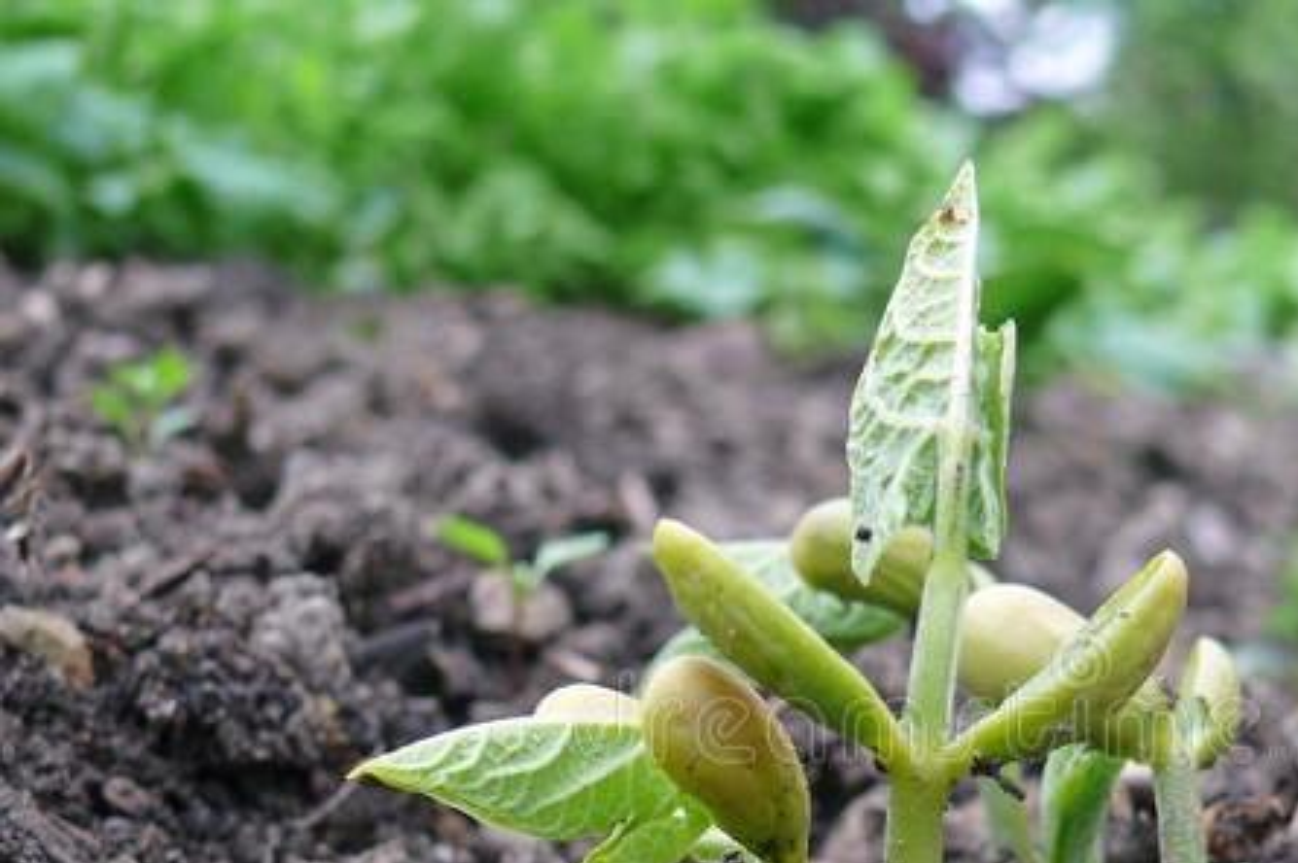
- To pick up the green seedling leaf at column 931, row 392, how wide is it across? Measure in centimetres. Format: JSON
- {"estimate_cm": 1.4}
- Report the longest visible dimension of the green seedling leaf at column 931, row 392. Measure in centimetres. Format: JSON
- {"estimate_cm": 4.0}
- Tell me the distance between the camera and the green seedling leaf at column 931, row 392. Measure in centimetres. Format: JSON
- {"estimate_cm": 28.3}
